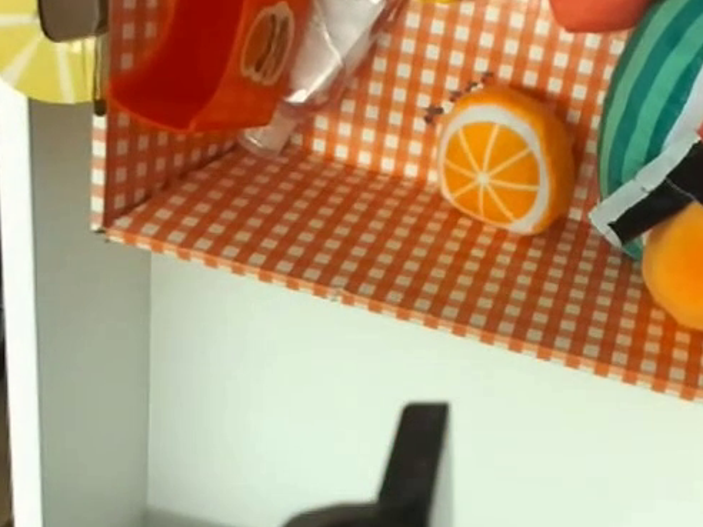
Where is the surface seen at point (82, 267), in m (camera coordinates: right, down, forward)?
(-0.115, 0.002, 0.481)

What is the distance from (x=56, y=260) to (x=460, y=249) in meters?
0.168

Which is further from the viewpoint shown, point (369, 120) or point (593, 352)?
point (369, 120)

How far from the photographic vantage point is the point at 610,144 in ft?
1.275

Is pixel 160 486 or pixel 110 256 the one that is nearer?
pixel 110 256

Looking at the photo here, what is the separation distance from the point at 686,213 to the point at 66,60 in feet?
0.735

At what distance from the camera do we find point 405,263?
0.412m

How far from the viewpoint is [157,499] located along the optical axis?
1.945 feet

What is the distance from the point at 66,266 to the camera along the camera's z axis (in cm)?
46.8

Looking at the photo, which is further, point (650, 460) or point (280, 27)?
point (650, 460)

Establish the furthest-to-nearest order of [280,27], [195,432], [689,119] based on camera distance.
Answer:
1. [195,432]
2. [280,27]
3. [689,119]

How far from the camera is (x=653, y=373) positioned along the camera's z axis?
0.360m

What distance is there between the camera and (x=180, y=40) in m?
0.401

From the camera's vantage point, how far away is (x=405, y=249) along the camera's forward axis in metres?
0.420

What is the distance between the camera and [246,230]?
423 mm

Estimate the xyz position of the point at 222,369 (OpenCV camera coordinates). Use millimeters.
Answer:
(-64, 55, 553)

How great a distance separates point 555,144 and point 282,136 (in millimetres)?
120

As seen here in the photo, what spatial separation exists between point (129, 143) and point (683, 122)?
205 millimetres

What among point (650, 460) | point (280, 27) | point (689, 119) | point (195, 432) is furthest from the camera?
point (195, 432)

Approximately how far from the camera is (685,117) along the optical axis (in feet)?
1.194

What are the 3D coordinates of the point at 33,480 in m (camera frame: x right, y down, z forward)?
(-0.135, 0.095, 0.479)

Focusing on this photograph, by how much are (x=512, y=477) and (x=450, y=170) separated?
178mm

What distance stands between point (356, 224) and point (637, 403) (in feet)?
0.539
